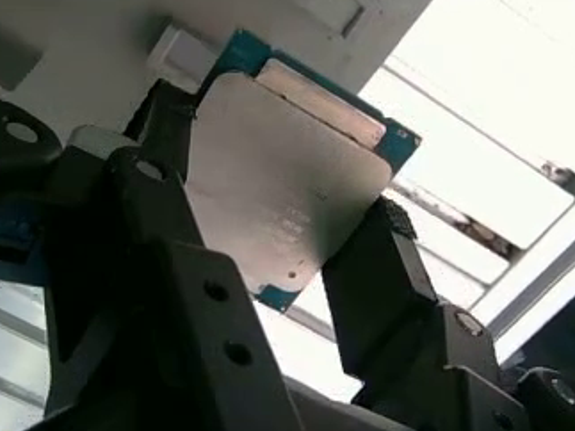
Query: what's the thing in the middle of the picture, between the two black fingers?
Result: a cpu
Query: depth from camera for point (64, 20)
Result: 25.2 cm
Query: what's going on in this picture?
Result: a black robot gripper is holding a computer processor with a silver metal lid and a blue-green board, with pale surfaces and bright white slats behind it.
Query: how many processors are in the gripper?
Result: there's just one.
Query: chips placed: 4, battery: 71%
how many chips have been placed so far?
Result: 4 chips
